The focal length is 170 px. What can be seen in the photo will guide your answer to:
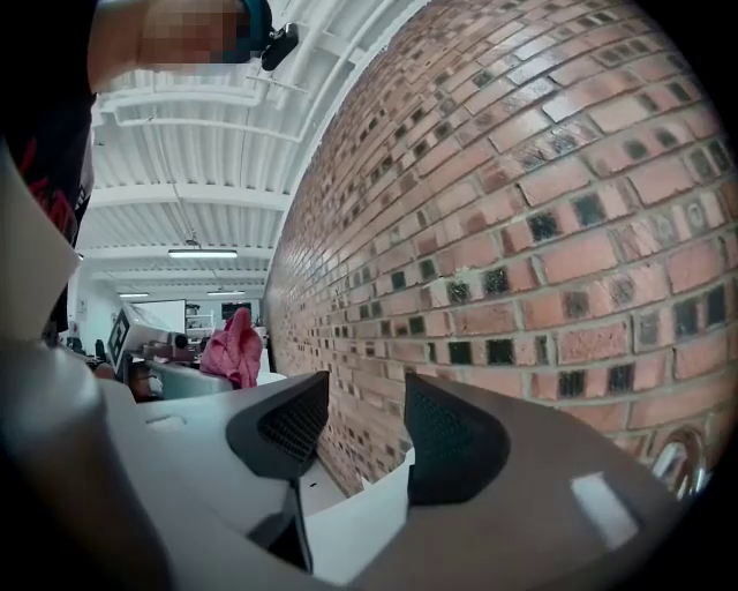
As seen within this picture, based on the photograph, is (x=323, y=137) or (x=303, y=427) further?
(x=323, y=137)

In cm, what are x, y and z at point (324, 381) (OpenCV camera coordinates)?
(-2.5, 5.4, 9.3)

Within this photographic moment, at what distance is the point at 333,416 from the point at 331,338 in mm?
456

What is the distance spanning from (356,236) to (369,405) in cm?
61.4

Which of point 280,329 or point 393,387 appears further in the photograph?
point 280,329

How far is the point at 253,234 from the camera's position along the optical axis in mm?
2734

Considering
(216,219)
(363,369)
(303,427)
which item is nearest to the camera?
(303,427)

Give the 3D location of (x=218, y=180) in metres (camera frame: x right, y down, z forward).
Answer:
(-1.736, -1.261, 1.471)

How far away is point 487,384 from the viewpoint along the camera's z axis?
0.857ft

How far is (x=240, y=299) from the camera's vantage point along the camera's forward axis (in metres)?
4.33

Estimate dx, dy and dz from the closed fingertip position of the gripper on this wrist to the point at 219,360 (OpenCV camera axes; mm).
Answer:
(-135, 17, 25)

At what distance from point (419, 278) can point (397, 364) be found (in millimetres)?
241

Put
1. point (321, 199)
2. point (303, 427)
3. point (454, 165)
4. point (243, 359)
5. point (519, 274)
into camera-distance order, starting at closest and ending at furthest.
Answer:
point (303, 427) → point (243, 359) → point (519, 274) → point (454, 165) → point (321, 199)

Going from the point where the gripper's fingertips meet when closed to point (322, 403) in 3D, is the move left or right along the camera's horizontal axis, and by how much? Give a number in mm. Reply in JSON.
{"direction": "left", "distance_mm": 19}

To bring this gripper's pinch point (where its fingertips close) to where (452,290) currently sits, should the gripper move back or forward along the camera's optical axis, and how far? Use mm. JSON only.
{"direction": "forward", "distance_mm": 223}

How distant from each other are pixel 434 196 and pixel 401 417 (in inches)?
23.09

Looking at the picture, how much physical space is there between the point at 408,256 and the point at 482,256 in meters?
0.18

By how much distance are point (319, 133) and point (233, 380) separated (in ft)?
4.98

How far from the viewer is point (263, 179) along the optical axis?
169.6cm

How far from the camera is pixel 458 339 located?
1.038 ft

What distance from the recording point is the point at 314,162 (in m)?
1.09

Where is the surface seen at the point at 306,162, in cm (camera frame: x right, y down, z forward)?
(-53.3, -110.8, 129.0)

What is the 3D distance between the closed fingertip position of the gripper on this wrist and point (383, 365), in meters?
0.44

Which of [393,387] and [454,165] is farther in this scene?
[393,387]

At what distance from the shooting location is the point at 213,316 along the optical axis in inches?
154.14

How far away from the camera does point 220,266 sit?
3.46 m

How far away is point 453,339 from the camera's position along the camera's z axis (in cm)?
32.5
